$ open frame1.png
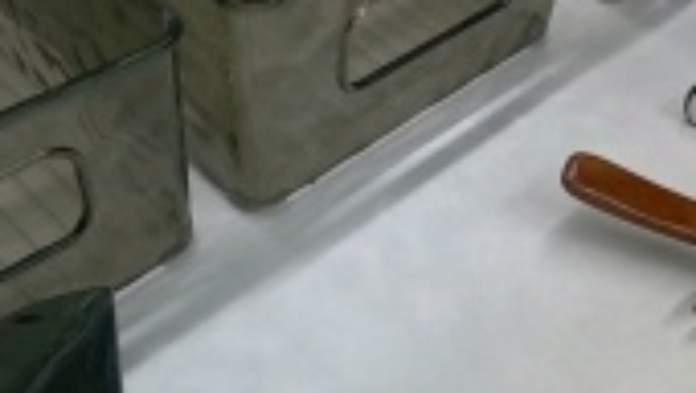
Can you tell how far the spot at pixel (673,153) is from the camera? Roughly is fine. Somewhere near 12 in.
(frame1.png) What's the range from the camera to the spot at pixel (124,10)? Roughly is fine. It's roughly 9 in from the lens.
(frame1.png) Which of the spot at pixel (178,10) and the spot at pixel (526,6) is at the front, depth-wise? The spot at pixel (178,10) is closest.
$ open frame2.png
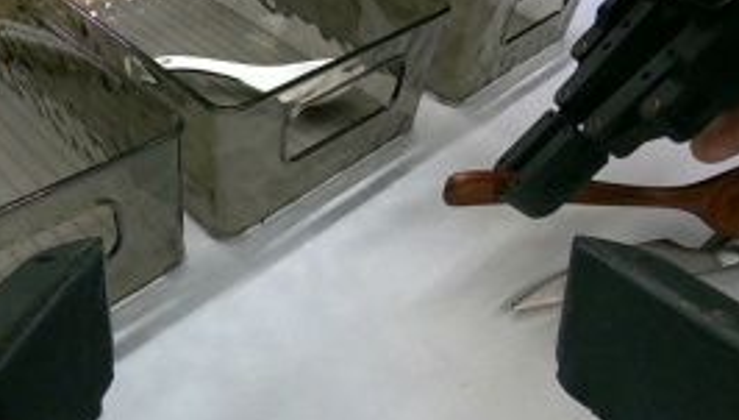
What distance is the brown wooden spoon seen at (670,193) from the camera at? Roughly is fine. Around 11 in.
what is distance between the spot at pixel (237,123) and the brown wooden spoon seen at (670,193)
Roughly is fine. 8 in
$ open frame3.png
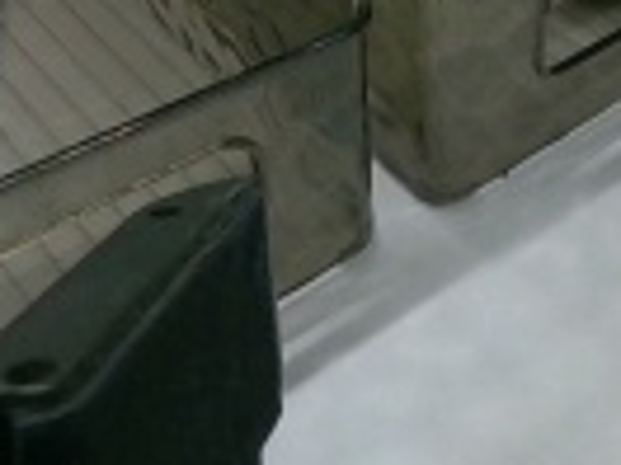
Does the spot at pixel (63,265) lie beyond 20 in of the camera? no
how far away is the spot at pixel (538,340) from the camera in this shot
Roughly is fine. I'd say 10 in.
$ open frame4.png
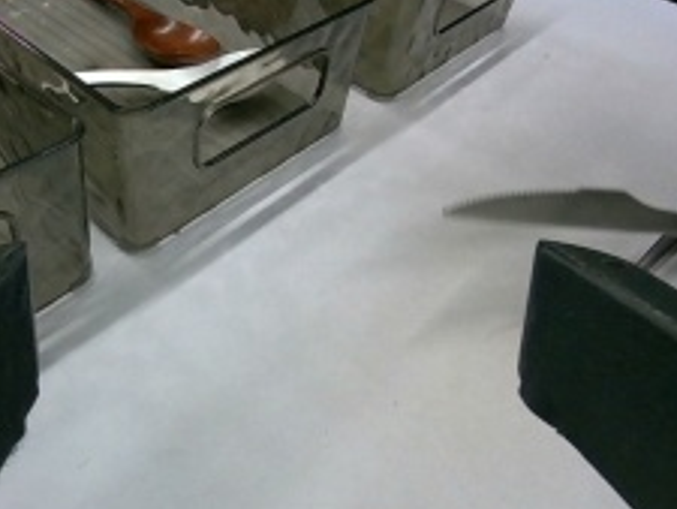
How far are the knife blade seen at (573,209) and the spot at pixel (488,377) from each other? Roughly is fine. Best guess: 4 in.
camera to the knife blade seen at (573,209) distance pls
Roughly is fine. Somewhere near 13 in.
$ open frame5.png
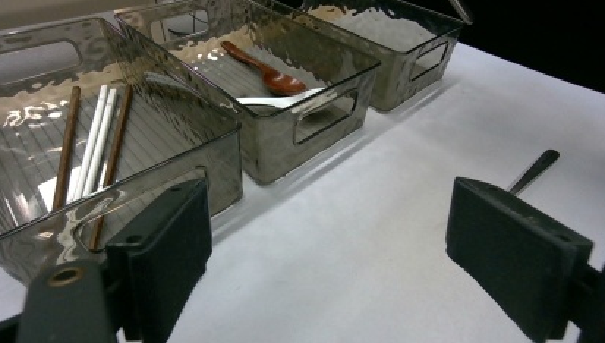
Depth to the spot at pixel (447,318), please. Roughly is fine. Roughly 8 in.
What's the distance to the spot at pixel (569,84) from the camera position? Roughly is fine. Its depth is about 19 in.
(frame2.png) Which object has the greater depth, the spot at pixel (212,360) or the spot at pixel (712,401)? My answer is the spot at pixel (212,360).
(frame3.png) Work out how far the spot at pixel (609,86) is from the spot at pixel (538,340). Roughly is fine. It's about 3 in.
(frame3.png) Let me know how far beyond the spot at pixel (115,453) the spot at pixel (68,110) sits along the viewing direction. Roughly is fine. Estimated 10 in.
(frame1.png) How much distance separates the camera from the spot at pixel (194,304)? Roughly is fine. 10 in from the camera.
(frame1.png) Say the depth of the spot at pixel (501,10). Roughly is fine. Maybe 12 in.
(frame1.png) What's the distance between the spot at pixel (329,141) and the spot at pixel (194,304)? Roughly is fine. Looks like 3 in.
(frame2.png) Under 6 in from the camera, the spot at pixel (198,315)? no
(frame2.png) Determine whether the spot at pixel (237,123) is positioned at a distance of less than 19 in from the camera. yes
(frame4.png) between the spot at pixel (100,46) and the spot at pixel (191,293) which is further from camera The spot at pixel (100,46) is the more distant one.
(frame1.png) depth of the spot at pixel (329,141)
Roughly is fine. The camera is 11 in from the spot at pixel (329,141).
